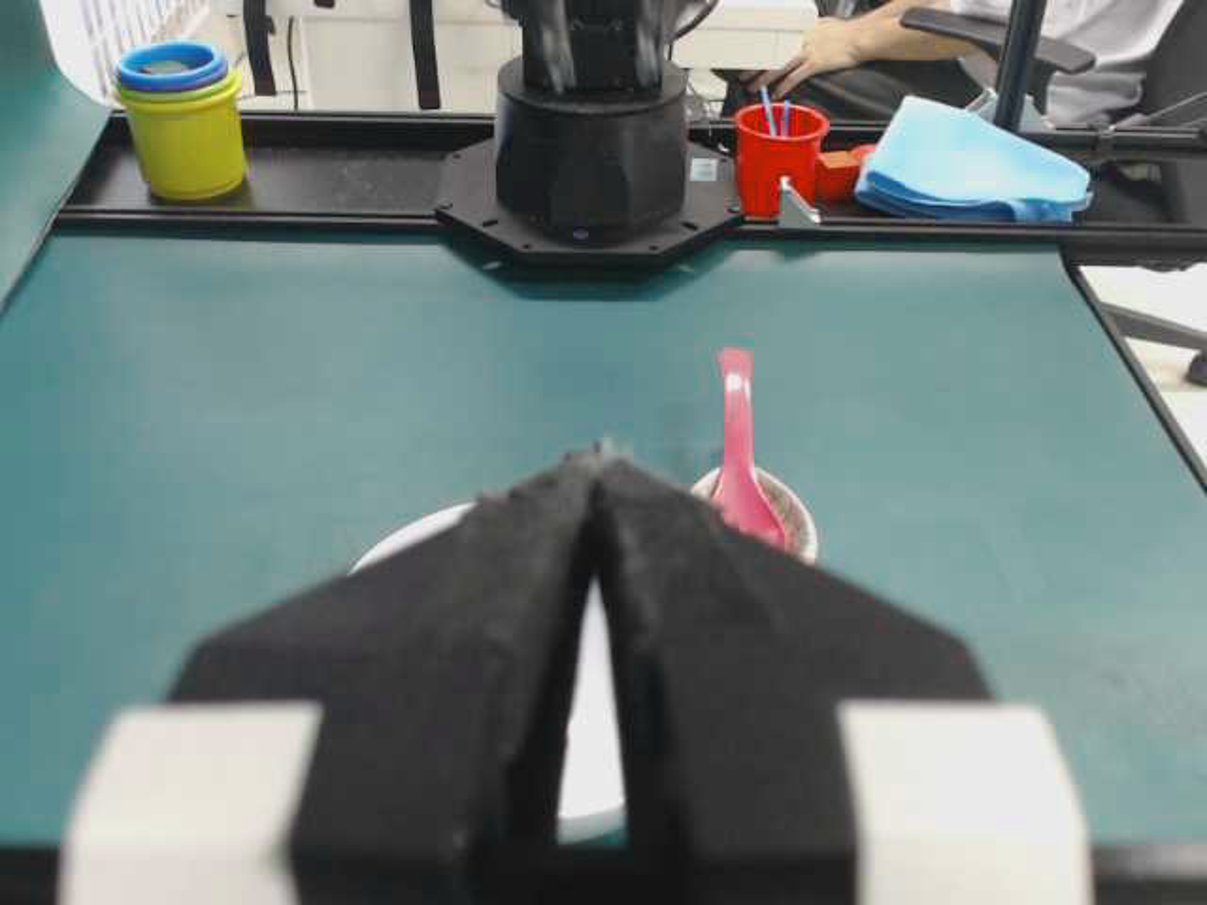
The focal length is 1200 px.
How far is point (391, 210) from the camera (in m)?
0.838
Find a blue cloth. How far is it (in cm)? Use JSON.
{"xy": [972, 170], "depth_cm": 86.9}
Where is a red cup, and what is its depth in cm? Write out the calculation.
Location: (779, 153)
Endpoints: (736, 161), (815, 161)
Size in the image = 815 - 736 = 79 px
Real size ≈ 5.6 cm
Distance = focal length · real size / size in the image = 1200 · 5.6 / 79 = 85.1 cm
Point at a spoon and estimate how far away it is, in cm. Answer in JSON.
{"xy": [736, 442], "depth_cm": 53.6}
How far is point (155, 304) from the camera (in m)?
0.735
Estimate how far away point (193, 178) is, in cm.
83.9
